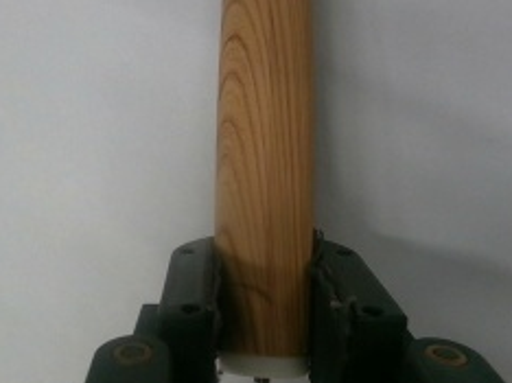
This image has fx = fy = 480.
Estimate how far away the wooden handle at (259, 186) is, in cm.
9.7
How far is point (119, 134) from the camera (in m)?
0.131
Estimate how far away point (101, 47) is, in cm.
13.2
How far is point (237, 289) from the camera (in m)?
0.096
